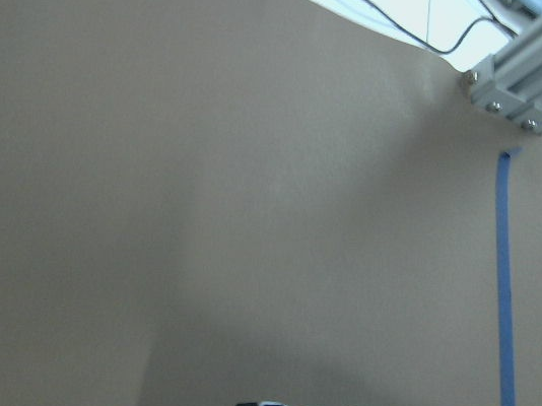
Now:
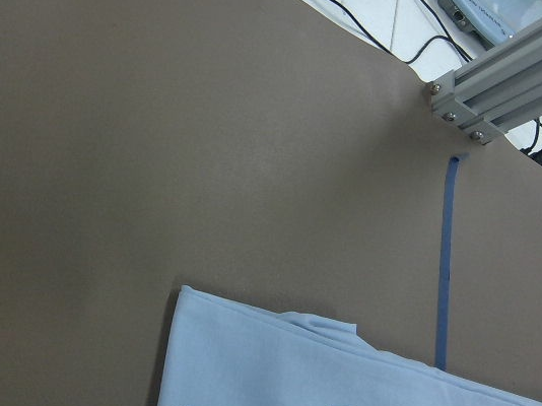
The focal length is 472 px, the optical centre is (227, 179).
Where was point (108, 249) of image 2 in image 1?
[99, 297]
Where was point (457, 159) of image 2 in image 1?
[508, 155]
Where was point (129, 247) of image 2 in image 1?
[123, 293]
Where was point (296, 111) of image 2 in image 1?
[310, 121]
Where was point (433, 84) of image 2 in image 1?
[471, 73]
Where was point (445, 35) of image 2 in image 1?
[489, 16]
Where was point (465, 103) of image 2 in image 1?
[509, 89]
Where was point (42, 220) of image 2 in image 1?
[26, 272]
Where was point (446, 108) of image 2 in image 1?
[487, 98]
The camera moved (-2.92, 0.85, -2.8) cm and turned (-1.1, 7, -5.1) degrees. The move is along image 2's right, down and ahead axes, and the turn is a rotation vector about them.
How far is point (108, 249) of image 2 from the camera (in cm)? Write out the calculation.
In image 1: (99, 297)
Lens distortion: small
Corrected for the turn = (99, 297) rotated by (1.1, -7, 5.1) degrees = (25, 277)
Disparity in x = 25 - 108 = -83 px
Pixels from centre = 25 - 227 = -202 px
Depth = (focal length * move right - pixels from centre * move ahead) / disparity = (472 * (-2.92) - (-202) * (-2.8)) / (-83) = (-1378.24 - 565.6) / (-83) = -1943.84 / (-83) = 23.4 cm
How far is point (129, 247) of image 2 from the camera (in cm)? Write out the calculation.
In image 1: (123, 293)
Lens distortion: small
Corrected for the turn = (123, 293) rotated by (1.1, -7, 5.1) degrees = (51, 275)
Disparity in x = 51 - 129 = -78 px
Pixels from centre = 51 - 227 = -176 px
Depth = (focal length * move right - pixels from centre * move ahead) / disparity = (472 * (-2.92) - (-176) * (-2.8)) / (-78) = (-1378.24 - 492.8) / (-78) = -1871.04 / (-78) = 24.0 cm
